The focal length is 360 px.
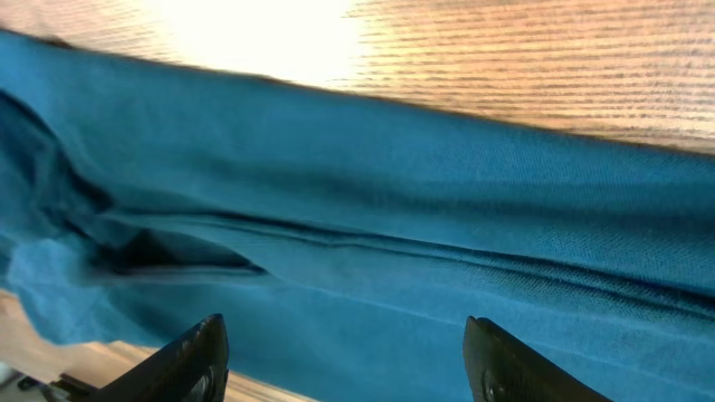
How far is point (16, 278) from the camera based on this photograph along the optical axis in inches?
14.12

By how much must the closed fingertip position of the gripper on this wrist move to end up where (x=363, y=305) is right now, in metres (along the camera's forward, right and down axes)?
(0.117, 0.006, 0.027)

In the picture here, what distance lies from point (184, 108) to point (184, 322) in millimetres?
179

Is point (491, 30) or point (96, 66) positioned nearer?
point (491, 30)

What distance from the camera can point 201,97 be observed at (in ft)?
0.641

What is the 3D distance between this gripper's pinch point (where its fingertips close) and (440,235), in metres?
0.078

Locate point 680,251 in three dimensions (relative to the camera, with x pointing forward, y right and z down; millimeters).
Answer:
(131, 120, 19)

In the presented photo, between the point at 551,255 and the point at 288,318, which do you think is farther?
the point at 288,318

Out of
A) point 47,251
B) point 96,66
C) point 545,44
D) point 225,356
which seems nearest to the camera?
point 225,356

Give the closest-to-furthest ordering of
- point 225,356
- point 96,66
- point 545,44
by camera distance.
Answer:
point 225,356, point 545,44, point 96,66

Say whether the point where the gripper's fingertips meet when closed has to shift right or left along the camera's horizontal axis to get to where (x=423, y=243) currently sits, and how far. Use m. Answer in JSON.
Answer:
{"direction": "right", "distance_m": 0.032}

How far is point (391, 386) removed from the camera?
22.9cm

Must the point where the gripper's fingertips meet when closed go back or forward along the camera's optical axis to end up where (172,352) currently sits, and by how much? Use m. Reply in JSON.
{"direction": "back", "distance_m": 0.025}

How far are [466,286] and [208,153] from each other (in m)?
0.155

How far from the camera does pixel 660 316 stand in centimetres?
13.3

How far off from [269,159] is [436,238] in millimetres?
94

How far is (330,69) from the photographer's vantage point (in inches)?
6.57

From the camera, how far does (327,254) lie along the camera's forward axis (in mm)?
182

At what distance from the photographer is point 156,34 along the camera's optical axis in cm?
19.6

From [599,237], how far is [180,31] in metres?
0.220

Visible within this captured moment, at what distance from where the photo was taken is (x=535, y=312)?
6.14 inches

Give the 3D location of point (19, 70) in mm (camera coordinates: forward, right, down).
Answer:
(237, -221, -85)

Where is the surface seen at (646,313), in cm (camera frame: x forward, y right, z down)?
(13.5, 11.0, 4.3)

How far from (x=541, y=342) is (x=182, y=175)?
212 millimetres

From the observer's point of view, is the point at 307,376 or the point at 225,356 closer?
the point at 225,356

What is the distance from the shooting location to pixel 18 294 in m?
0.385

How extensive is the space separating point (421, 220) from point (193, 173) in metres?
0.137
